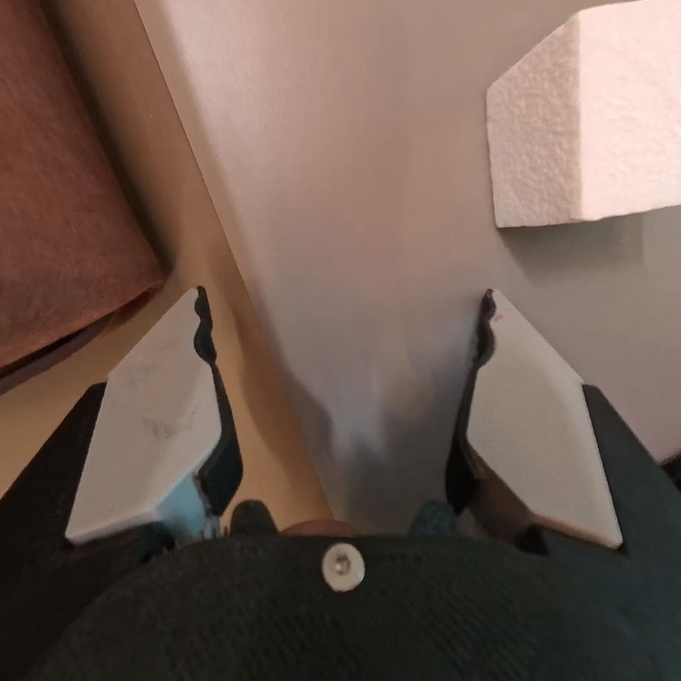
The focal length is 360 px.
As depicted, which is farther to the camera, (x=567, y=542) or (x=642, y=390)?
(x=642, y=390)

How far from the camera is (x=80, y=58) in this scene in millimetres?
138

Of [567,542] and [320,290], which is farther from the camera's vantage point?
[320,290]

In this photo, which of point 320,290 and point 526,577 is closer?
point 526,577

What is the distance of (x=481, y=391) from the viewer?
8.3cm

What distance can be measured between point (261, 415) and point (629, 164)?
0.17m

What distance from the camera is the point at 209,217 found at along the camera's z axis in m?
0.16

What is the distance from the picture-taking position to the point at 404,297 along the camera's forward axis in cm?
14.5

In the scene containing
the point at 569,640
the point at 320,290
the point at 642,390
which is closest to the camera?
the point at 569,640

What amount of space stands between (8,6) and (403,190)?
0.13 meters

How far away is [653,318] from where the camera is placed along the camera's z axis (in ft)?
0.51

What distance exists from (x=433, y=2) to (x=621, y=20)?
66mm

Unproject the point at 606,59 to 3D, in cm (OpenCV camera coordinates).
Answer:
(6.5, -6.9, 8.2)

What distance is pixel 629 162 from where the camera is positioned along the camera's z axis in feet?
0.29

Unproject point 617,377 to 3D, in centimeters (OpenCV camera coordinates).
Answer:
(12.6, 1.6, 16.2)

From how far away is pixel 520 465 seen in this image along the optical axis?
6.8 cm

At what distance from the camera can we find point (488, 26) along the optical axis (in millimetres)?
120

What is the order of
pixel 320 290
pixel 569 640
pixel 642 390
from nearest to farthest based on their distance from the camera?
pixel 569 640
pixel 320 290
pixel 642 390

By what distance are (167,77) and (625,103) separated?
13.8cm

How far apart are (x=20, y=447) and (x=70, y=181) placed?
15.3 centimetres

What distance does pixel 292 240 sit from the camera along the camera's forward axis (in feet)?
0.44

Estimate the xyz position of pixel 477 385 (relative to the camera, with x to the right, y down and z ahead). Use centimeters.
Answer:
(3.2, 1.0, 8.5)

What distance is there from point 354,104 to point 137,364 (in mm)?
112
